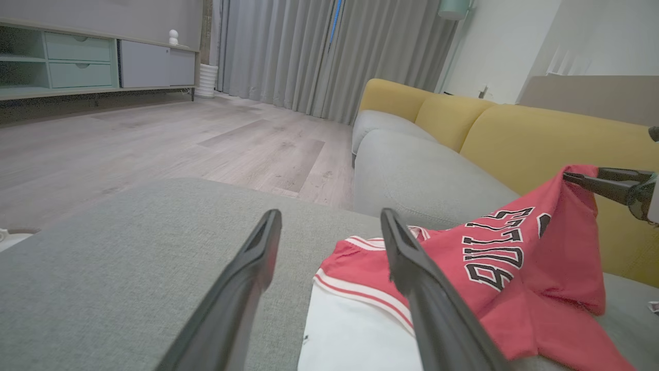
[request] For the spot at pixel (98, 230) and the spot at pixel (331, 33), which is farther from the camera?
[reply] the spot at pixel (331, 33)
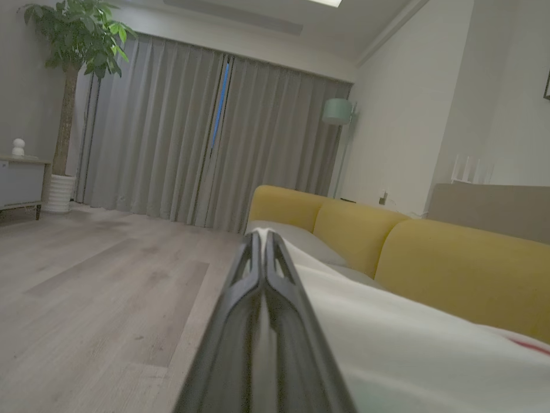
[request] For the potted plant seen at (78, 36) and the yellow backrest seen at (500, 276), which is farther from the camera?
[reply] the potted plant
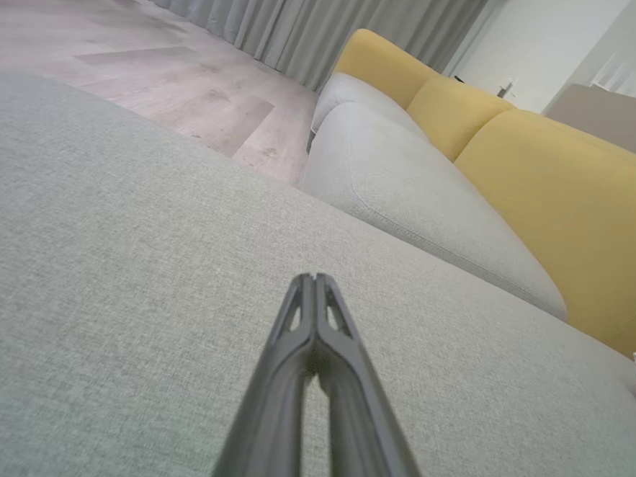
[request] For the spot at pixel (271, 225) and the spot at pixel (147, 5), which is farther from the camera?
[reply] the spot at pixel (147, 5)
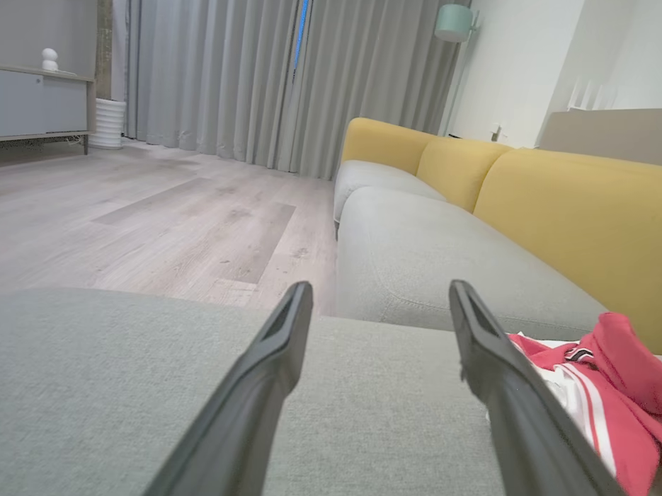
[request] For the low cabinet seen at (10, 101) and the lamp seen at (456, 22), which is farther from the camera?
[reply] the lamp
